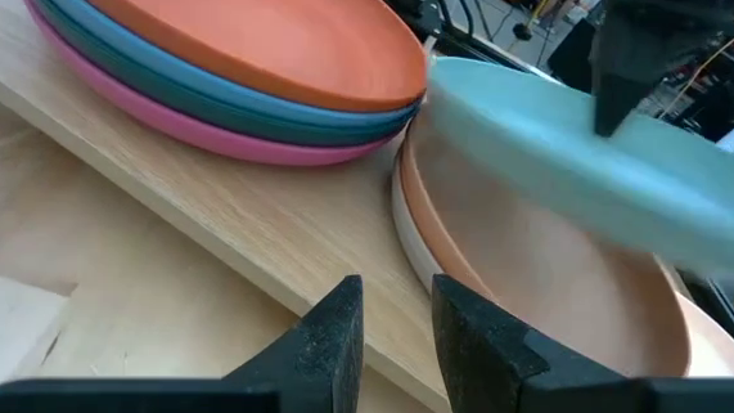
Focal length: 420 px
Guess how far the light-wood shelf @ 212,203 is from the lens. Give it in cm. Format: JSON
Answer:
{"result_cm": 16}
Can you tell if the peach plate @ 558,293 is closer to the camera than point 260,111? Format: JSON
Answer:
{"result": false}
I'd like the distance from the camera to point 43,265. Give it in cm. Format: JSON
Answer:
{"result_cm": 17}
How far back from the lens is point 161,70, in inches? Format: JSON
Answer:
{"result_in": 6}
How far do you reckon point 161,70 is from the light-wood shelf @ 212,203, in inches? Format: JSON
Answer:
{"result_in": 2}
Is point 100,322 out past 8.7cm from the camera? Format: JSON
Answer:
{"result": true}
